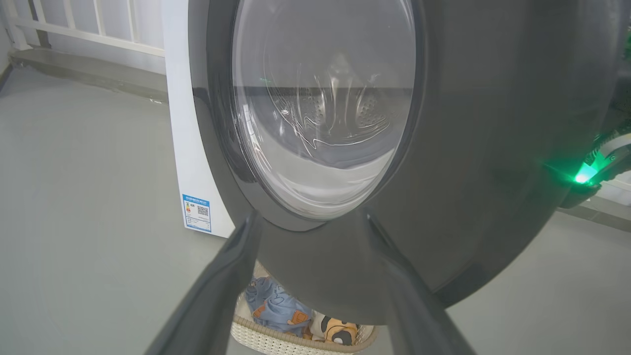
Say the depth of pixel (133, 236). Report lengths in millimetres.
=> It's 610 mm away.
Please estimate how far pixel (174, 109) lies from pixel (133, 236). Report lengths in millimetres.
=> Close to 372 mm.
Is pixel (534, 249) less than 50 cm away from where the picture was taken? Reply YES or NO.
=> NO
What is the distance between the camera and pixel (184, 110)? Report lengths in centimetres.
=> Around 45.3 cm.
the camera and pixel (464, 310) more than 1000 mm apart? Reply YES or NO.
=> NO
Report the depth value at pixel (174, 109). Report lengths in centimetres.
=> About 45.4 cm.
